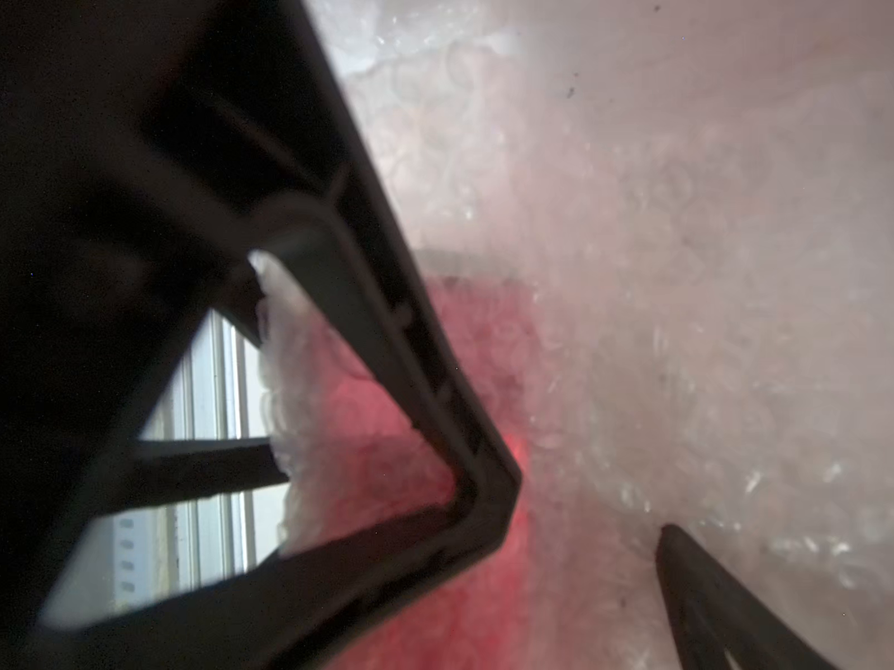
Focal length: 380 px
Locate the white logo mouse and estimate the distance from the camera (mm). I don't see any white logo mouse in this image.
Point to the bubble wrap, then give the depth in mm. (728, 347), 96 millimeters
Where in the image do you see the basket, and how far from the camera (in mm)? This photo doesn't show any basket.
